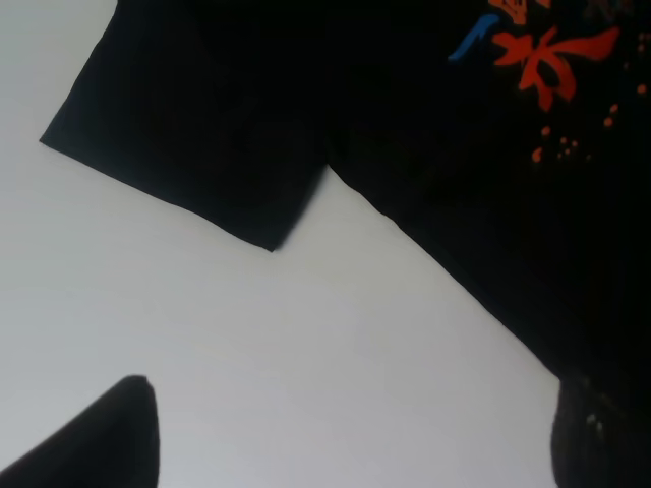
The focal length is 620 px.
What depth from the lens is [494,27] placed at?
1.246 ft

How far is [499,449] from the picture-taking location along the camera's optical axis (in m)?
0.326

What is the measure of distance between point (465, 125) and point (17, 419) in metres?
0.313

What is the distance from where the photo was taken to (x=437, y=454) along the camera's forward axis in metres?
0.329

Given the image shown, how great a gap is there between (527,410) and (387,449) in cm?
7.7

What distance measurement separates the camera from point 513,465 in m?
0.323

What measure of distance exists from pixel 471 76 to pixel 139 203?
0.719 feet

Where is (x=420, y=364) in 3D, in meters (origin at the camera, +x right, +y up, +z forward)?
(0.053, -0.068, 0.343)

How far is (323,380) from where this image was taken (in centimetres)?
34.7

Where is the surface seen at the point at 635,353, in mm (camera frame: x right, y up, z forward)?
(166, -60, 333)

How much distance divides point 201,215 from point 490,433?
0.208 meters

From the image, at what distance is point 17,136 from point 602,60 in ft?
1.222

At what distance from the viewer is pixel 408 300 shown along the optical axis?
13.91 inches

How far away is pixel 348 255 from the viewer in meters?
0.365

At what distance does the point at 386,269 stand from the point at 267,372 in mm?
90

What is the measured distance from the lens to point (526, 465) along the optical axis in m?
0.322

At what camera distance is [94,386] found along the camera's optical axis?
362mm

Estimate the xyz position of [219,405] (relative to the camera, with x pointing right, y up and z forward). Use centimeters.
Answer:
(-5.9, -9.3, 35.0)
